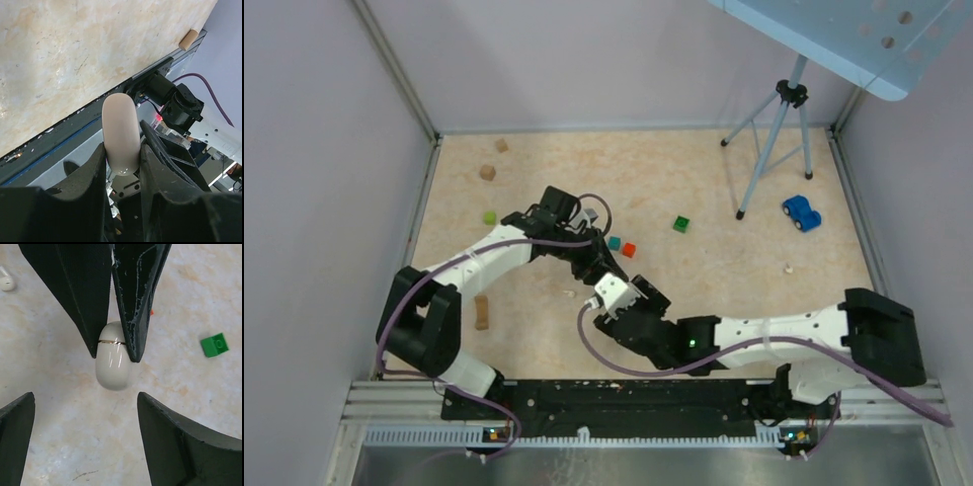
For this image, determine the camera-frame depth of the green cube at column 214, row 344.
About 36.6 cm.
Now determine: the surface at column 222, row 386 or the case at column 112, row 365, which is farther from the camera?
The surface at column 222, row 386.
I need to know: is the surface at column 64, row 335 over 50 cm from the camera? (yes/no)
No.
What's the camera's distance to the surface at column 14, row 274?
About 24.6 cm.
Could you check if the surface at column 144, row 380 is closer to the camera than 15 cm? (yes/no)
No.
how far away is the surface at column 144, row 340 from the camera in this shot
About 13.1 cm.
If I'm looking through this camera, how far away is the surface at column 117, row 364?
About 12.7 cm.
